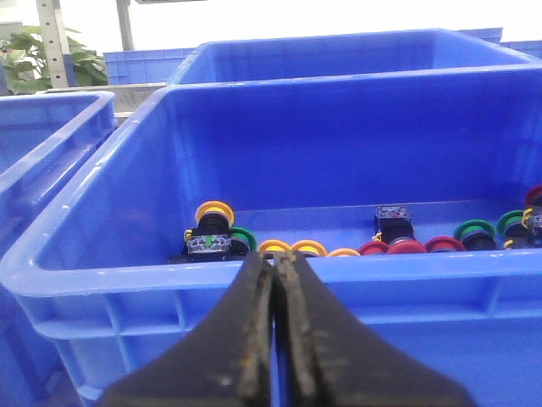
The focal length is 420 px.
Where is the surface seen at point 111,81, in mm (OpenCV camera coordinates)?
(-555, -363, 1458)

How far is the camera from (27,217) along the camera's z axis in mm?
278

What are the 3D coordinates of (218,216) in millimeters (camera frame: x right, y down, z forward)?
(-52, 29, 406)

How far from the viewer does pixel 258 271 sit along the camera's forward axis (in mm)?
108

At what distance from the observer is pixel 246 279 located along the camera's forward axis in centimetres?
10.5

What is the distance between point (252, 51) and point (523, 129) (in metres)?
0.435

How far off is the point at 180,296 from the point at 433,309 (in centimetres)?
11.1

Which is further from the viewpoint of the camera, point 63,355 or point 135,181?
point 135,181

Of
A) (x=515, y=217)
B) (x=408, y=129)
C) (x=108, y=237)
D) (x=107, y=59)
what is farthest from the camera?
(x=107, y=59)

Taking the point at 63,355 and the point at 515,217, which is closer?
the point at 63,355

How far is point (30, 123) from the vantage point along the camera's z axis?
1.501ft

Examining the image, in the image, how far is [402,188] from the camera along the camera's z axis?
49.1 cm

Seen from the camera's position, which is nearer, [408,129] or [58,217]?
[58,217]

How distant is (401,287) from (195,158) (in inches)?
13.32

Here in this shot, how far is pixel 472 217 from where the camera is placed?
477mm

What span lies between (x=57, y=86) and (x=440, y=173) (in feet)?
3.952

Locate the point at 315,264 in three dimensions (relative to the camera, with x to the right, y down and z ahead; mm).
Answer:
(19, 33, 176)

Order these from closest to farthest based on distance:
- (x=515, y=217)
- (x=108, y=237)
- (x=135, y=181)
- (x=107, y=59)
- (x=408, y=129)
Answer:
(x=108, y=237) < (x=135, y=181) < (x=515, y=217) < (x=408, y=129) < (x=107, y=59)

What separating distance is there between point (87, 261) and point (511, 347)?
22.6 cm

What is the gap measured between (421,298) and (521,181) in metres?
0.376

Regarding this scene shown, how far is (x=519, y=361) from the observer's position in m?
0.207

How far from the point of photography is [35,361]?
266 millimetres

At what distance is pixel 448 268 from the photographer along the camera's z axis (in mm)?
168
